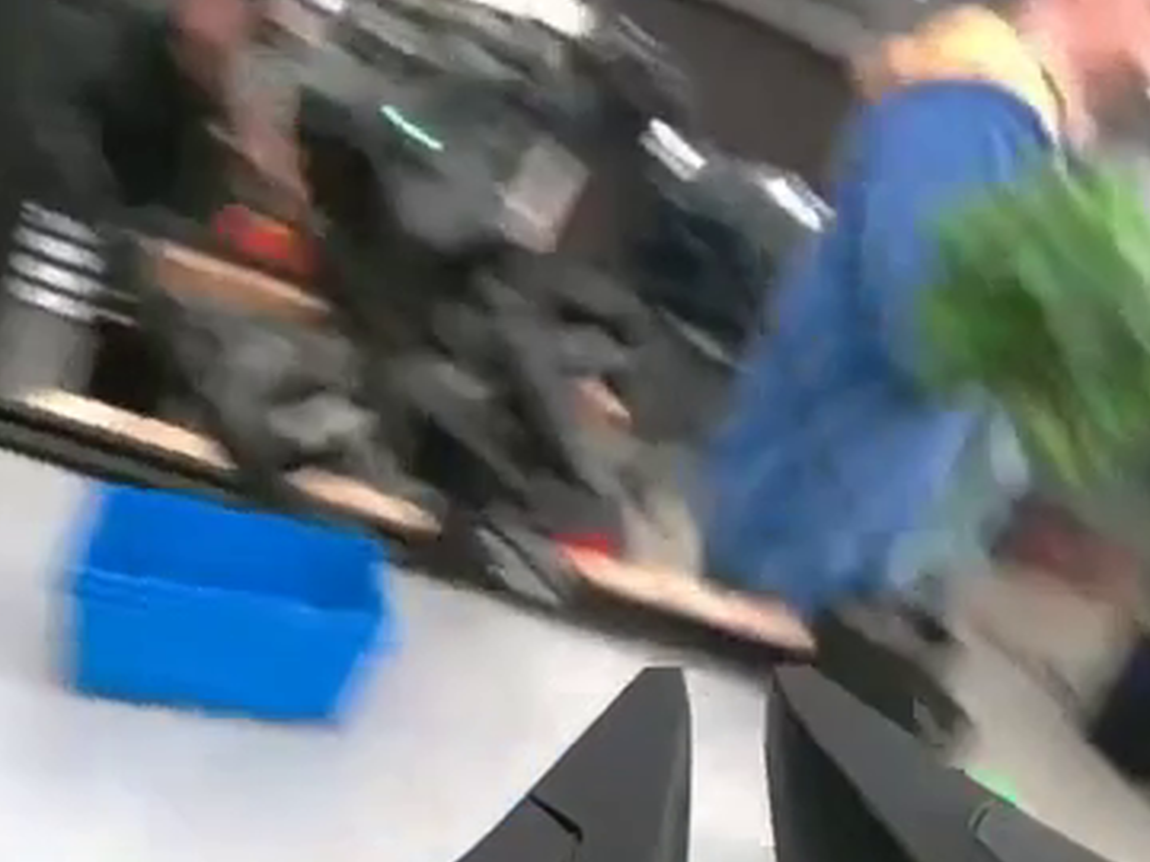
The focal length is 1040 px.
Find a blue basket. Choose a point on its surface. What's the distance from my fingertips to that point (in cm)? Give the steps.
Where the fingertips would meet: pixel (753, 724), depth ≈ 10.9 cm
Blue basket: pixel (228, 601), depth ≈ 49.1 cm
Forward = object depth - fingertip depth = 49.1 - 10.9 = 38.2 cm
Right of the fingertips ≈ -21.1 cm
Down from the fingertips ≈ 0.8 cm
Distance = √(forward² + right² + down²) = √(38.2² + (-21.1)² + 0.8²) = 43.6 cm
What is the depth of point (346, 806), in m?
0.48
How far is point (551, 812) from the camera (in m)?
0.07
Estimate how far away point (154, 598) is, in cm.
48.7
